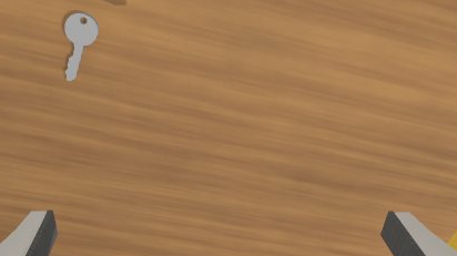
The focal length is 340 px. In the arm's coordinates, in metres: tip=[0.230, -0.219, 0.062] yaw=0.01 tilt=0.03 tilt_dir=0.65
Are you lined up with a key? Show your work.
Key: pixel (79, 39)
Spot straight below the gripper: (197, 74)
Offset right in the picture: about -0.067 m
Offset up in the picture: about 0.023 m
Picture right, in the arm's axes = (cos(yaw), sin(yaw)) = (cos(0.01), sin(0.01)) = (1.000, 0.010)
Picture up, in the arm's axes = (-sin(yaw), cos(yaw)) = (-0.010, 1.000)
Move = offset right * picture right + offset up * picture up = -0.067 * (1.000, 0.010) + 0.023 * (-0.010, 1.000) = (-0.067, 0.022) m
Target = tip + move = (0.230, -0.219) + (-0.067, 0.022) = (0.163, -0.197) m
Distance to move = sqrt((-0.067)^2 + 0.022^2) = 0.071 m
Lined up (within 0.02 m)? 0.071 >= 0.02, so no
